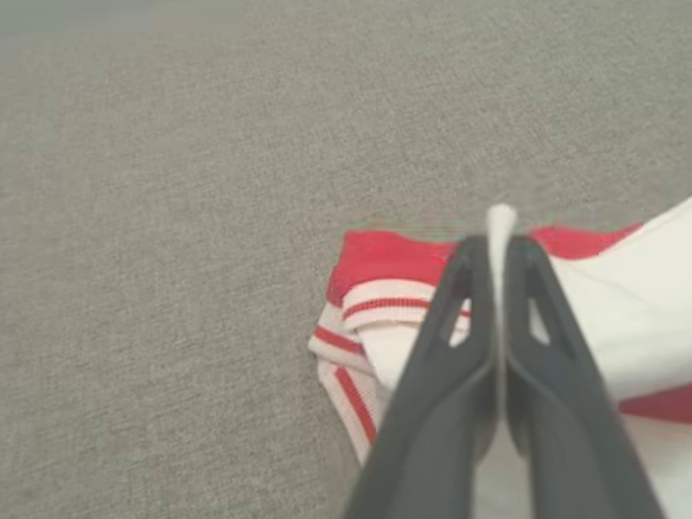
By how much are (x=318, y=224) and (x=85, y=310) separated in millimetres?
80

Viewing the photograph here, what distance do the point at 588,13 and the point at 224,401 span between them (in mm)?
244

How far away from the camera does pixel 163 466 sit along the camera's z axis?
21.0cm

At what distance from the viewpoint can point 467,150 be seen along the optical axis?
264 mm

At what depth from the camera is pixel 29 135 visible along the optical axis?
0.335 meters

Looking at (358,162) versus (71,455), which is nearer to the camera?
(71,455)

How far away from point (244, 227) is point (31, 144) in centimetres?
12.5

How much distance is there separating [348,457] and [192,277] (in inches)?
3.54

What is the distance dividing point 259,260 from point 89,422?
0.228 ft

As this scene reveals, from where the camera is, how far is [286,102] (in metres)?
0.311

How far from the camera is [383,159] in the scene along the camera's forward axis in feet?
0.889

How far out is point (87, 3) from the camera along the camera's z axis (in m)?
0.679

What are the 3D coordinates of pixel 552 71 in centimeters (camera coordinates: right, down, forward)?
(9.0, -8.4, 28.7)

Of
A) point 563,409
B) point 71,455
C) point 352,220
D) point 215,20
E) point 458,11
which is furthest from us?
point 215,20

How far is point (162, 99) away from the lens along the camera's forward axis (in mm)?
335

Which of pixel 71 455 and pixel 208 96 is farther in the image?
pixel 208 96

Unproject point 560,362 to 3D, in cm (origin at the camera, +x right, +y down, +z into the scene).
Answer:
(2.5, 1.2, 7.7)

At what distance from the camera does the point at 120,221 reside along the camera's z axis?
0.915 feet

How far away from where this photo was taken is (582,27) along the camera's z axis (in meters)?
0.309

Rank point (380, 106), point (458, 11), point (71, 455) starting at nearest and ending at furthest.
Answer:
1. point (71, 455)
2. point (380, 106)
3. point (458, 11)

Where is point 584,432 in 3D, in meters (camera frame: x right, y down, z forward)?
(0.024, 0.018, 0.068)

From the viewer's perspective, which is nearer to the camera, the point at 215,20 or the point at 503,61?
the point at 503,61

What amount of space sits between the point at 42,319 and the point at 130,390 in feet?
0.158
